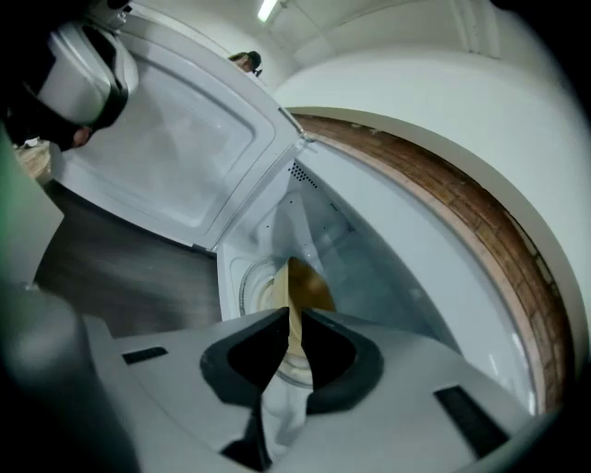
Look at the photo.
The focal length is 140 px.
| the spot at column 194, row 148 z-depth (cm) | 12.5 |
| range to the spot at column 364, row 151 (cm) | 57.1 |
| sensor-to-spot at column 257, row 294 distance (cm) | 20.4 |
